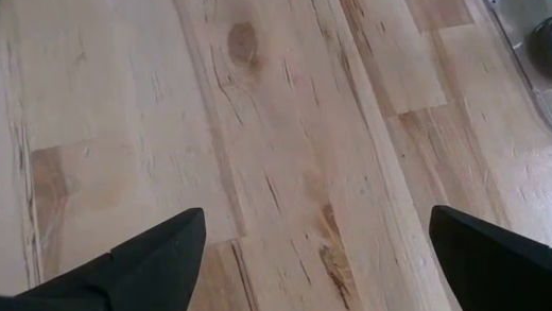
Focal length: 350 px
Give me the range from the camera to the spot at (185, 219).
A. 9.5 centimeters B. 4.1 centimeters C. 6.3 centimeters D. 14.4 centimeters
A
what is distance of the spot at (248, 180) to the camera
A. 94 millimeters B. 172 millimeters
B
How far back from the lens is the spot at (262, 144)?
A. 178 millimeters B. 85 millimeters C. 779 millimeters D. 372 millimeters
A
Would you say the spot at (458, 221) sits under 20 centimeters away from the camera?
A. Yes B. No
A
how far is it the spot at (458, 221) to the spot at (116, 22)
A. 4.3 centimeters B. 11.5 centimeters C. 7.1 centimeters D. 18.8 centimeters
D
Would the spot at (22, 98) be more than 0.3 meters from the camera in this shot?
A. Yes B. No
B
